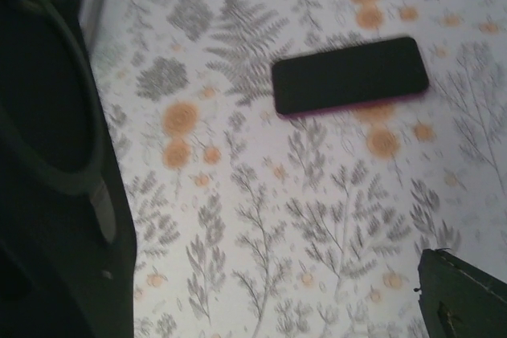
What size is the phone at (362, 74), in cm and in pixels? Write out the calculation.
Real span ≈ 14.6 cm
Edge pixels: (273, 92), (423, 63)
Span in the image = √((423 - 273)² + (92 - 63)²) = 153 px
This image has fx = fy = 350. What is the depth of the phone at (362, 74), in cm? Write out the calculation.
Depth = focal length · real span / span in the image = 350 · 14.6 / 153 = 33.4 cm
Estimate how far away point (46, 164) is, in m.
0.074
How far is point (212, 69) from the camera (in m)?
0.382
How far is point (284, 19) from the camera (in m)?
0.390
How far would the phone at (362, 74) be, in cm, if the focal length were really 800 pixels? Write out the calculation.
Depth = focal length · real span / span in the image = 800 · 14.6 / 153 = 76.3 cm
